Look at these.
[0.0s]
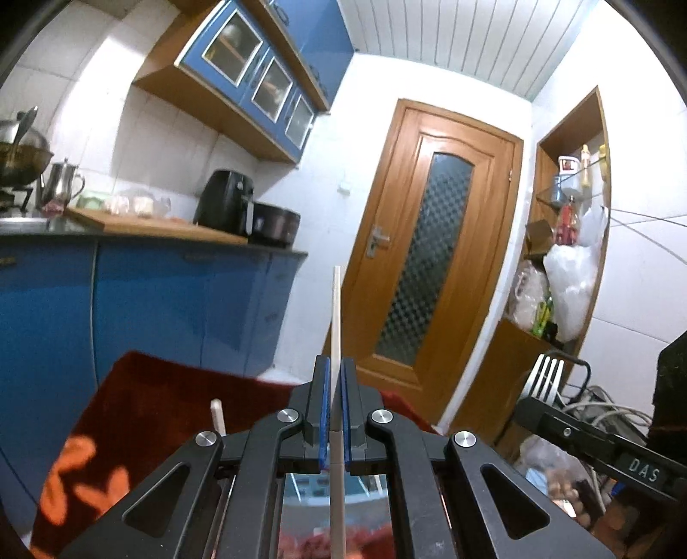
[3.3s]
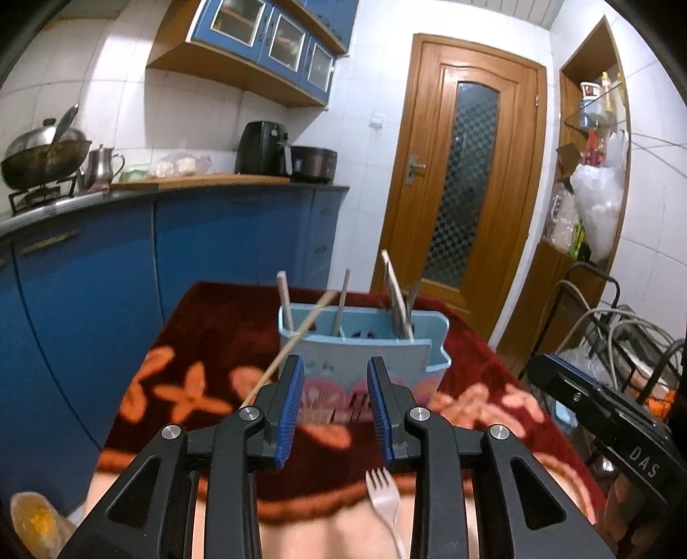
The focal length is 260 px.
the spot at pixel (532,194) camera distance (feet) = 3.7
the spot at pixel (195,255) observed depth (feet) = 2.3
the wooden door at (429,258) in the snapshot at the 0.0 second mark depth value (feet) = 4.7
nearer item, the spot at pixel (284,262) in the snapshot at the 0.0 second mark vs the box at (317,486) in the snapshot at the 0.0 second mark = box at (317,486) in the snapshot at the 0.0 second mark
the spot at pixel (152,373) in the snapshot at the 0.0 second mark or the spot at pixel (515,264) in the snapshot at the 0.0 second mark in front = spot at pixel (152,373) in the snapshot at the 0.0 second mark
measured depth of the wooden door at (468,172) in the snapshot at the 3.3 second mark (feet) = 4.1
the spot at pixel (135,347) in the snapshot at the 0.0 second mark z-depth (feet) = 1.8
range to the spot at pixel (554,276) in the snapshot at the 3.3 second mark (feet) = 2.9
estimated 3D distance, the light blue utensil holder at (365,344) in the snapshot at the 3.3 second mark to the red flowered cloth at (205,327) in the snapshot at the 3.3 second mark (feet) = 0.9
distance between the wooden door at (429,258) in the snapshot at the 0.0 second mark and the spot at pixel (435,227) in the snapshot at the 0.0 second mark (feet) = 0.6
